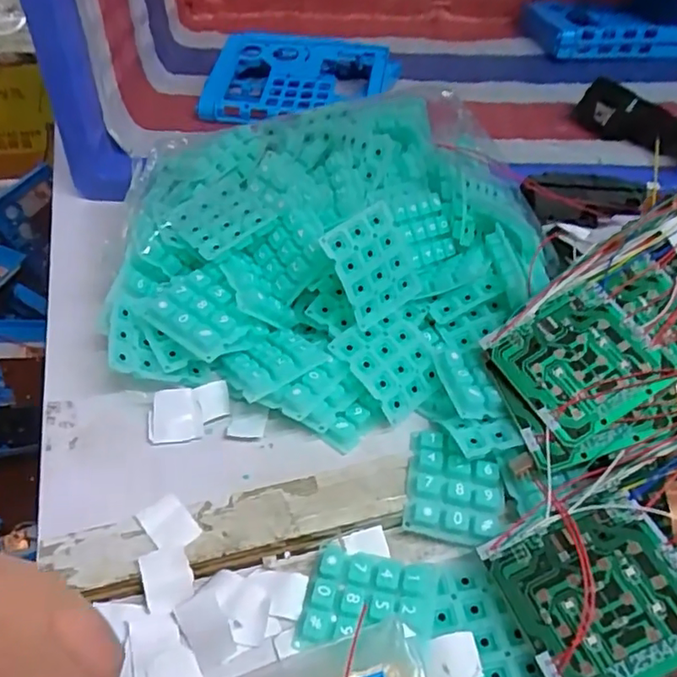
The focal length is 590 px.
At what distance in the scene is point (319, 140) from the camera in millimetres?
415

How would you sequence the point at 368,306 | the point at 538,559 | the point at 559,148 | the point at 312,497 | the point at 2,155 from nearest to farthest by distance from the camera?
the point at 538,559 → the point at 312,497 → the point at 368,306 → the point at 559,148 → the point at 2,155

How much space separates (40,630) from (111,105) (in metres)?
0.428

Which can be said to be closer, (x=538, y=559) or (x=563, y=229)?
(x=538, y=559)

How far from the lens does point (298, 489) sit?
304mm

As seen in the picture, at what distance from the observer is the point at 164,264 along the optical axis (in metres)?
0.361

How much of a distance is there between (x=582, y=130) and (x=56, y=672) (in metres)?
0.575

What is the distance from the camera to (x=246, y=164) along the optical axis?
40.6 cm

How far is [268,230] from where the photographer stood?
1.176 ft

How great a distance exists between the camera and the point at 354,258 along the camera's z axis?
33.2 cm

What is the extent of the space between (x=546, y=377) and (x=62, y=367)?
27.5cm

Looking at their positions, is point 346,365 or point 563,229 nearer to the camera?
point 346,365

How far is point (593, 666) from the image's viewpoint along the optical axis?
0.233 meters

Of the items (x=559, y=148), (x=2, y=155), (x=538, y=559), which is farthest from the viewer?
(x=2, y=155)

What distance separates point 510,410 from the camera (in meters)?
0.312

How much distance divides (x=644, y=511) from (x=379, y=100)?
1.051ft

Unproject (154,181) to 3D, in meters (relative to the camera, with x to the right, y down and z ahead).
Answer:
(-0.124, -0.105, 0.399)

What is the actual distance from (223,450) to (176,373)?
51 mm

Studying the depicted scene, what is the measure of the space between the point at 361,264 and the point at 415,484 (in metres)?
0.123

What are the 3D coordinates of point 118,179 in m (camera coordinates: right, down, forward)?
(-0.167, -0.121, 0.450)

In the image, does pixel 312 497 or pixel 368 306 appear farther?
pixel 368 306

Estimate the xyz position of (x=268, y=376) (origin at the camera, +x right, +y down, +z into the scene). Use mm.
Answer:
(-37, 20, 314)

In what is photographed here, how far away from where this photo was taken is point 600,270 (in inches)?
13.02
